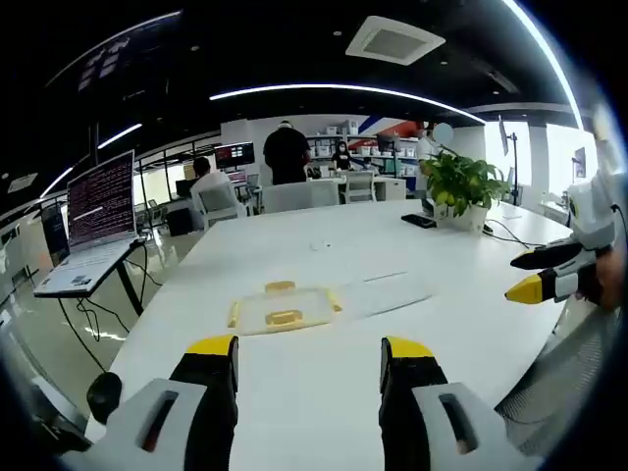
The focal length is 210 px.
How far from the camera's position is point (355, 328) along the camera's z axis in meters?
0.31

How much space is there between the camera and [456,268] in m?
0.43

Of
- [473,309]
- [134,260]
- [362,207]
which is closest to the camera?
[473,309]

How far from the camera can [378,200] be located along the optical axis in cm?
334.5

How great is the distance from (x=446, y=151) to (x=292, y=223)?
2.519 feet

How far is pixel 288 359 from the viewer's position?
0.847ft

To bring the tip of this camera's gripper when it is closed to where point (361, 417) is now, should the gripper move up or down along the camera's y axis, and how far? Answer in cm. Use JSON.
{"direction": "down", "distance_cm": 14.1}

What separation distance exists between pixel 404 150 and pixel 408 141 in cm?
43.9

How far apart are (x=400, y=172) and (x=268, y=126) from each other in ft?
12.12

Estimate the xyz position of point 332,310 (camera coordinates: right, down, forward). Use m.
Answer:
(0.037, 0.118, 0.351)

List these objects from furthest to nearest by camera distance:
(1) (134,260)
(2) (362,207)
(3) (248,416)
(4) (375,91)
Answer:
(4) (375,91)
(1) (134,260)
(2) (362,207)
(3) (248,416)

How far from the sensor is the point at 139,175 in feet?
12.97

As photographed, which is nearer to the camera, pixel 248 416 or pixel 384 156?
pixel 248 416

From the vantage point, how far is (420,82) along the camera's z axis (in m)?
3.03

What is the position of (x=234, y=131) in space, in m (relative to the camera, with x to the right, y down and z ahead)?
(-2.119, -3.054, 4.850)

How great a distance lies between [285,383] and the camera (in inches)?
8.64

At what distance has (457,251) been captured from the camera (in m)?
0.51

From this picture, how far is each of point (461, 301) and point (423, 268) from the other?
151 millimetres

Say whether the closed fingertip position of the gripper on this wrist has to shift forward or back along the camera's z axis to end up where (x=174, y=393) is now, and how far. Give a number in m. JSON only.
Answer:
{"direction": "back", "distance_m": 0.079}

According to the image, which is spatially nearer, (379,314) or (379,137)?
(379,314)

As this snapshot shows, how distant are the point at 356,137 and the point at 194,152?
4714mm

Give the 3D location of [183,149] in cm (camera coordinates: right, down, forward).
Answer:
(-362.2, -266.3, 467.8)

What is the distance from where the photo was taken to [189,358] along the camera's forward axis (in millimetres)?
71

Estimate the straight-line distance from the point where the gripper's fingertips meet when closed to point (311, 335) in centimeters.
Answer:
20.0

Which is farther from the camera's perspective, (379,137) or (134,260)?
(379,137)

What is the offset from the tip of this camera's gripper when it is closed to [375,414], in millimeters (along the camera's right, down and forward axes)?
(74, 139, 39)

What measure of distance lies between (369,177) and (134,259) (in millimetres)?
4301
